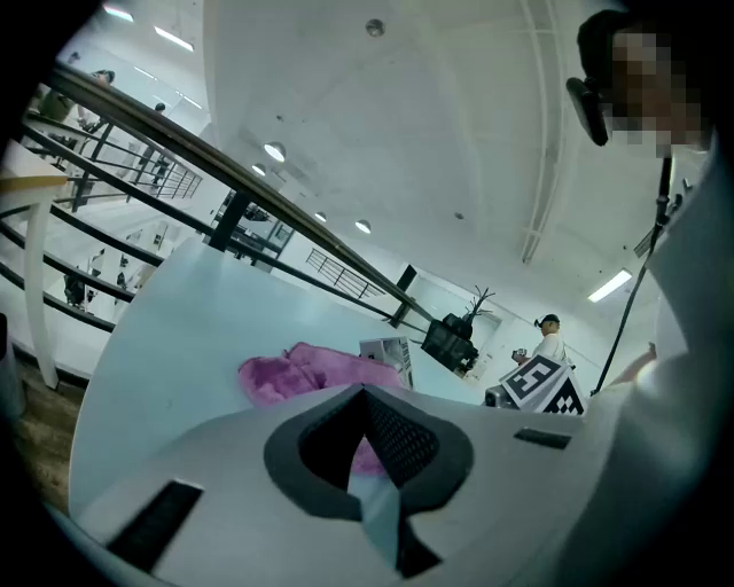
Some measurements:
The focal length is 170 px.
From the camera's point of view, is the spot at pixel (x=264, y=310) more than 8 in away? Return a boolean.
true
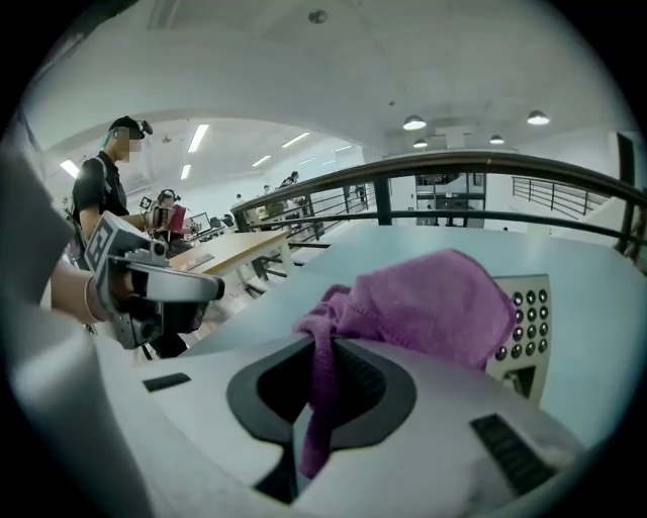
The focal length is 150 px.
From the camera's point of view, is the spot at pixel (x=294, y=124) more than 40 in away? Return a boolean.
true
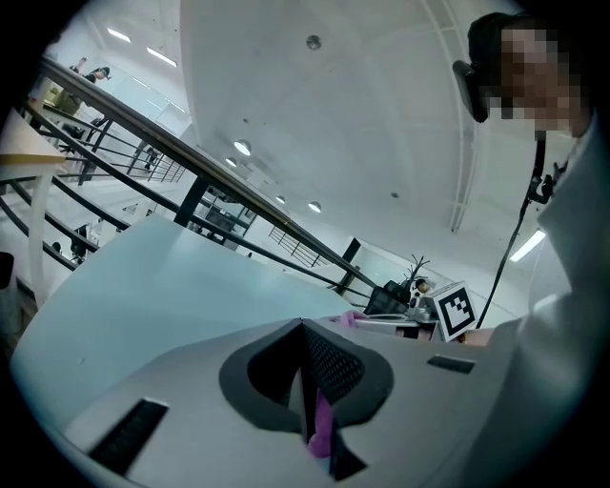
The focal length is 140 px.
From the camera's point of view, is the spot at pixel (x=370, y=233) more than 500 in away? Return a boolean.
false
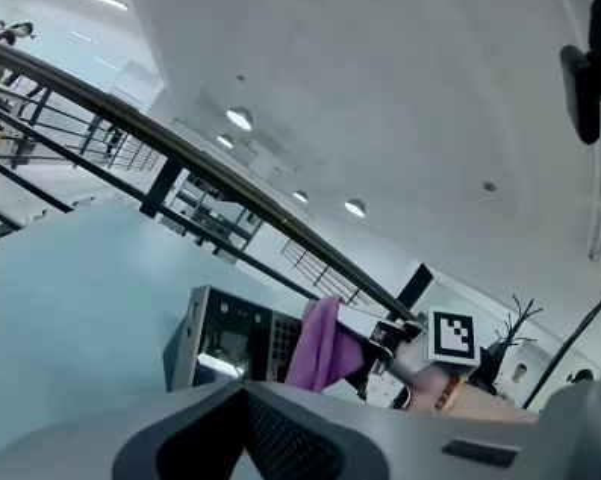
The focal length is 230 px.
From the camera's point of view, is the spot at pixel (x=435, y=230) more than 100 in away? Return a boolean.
true
